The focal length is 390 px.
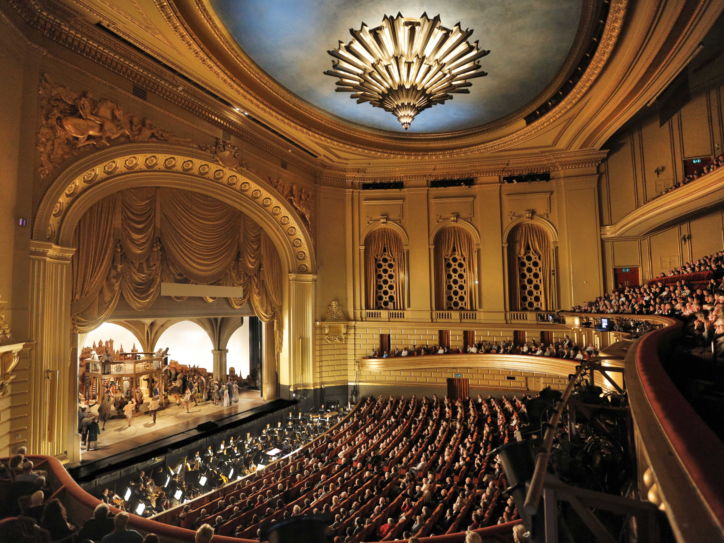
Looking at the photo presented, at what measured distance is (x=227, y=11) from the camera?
8.15 metres

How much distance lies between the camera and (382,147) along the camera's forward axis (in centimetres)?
1436

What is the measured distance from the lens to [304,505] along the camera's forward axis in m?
6.53

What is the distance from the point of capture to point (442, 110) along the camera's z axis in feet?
40.1

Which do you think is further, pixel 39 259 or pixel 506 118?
pixel 506 118

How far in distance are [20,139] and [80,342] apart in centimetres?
493

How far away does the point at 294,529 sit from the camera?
2261mm

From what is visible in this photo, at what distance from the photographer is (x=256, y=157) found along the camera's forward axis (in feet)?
42.0

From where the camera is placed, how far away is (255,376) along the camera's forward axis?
1785 cm

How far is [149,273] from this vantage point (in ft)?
34.7

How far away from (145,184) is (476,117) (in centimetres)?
1016

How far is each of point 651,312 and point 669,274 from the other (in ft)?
14.9

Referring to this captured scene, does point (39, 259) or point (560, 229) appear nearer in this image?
point (39, 259)

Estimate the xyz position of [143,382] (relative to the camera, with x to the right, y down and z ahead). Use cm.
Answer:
(-835, 426, 1516)

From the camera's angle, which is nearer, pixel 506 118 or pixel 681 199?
pixel 681 199

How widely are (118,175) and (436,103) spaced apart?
8066 millimetres

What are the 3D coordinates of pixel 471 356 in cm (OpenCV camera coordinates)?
(405, 314, 1402)

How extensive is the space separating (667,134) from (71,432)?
58.8ft

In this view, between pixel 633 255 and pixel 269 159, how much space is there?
13151 millimetres

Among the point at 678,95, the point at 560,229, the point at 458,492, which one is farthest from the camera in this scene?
the point at 560,229

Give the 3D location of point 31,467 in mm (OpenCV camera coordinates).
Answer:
(-3346, 1985, 4055)

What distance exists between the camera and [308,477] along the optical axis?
26.2 ft

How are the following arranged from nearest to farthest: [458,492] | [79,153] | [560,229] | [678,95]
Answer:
[458,492]
[79,153]
[678,95]
[560,229]
